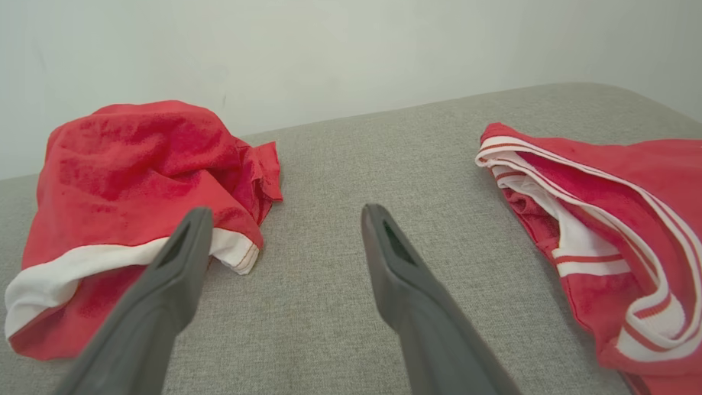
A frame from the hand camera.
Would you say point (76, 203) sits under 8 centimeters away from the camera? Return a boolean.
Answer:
false
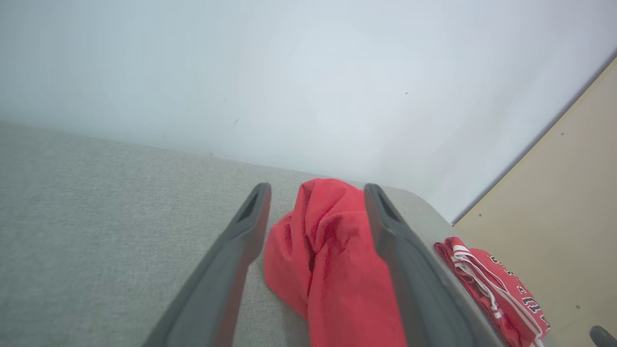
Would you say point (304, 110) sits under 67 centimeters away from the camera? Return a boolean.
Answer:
true
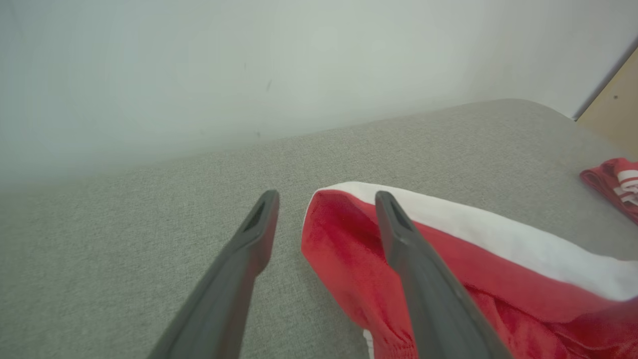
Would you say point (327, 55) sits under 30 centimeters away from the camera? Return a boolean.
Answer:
false
